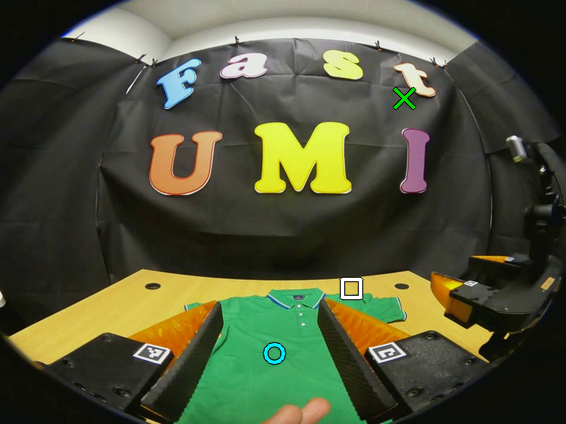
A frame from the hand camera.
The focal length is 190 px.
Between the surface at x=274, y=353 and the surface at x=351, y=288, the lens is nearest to the surface at x=274, y=353.
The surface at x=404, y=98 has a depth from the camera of 555 mm.
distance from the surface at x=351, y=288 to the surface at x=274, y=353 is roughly 358 mm
